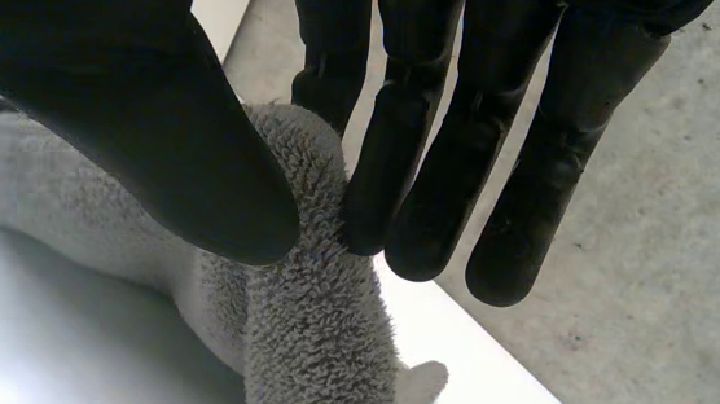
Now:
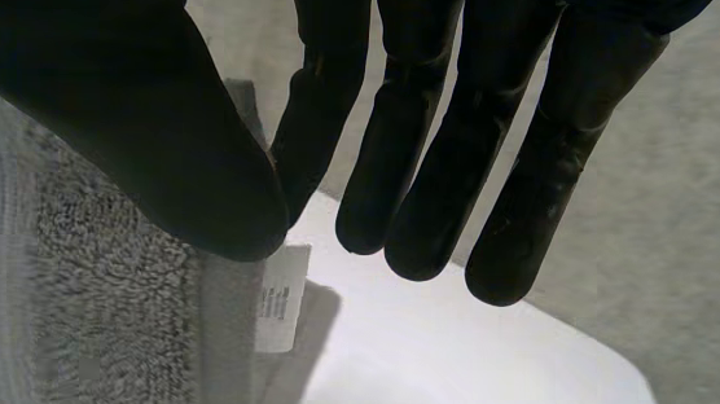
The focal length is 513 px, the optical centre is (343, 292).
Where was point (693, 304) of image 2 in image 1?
out of view
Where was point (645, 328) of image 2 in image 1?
out of view
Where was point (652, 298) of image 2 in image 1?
out of view
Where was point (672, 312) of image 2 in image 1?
out of view
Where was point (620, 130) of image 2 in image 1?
out of view
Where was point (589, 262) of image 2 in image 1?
out of view
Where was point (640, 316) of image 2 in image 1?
out of view
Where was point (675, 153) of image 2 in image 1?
out of view
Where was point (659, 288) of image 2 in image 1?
out of view
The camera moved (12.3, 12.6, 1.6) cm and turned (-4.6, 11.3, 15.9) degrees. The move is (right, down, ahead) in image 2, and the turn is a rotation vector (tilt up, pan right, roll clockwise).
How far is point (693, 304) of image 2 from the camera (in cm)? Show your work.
In image 1: out of view, so can't triangulate
Depth by eye ≈ 59.7 cm
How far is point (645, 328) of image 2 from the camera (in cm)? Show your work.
In image 1: out of view, so can't triangulate
Depth by eye ≈ 62.4 cm
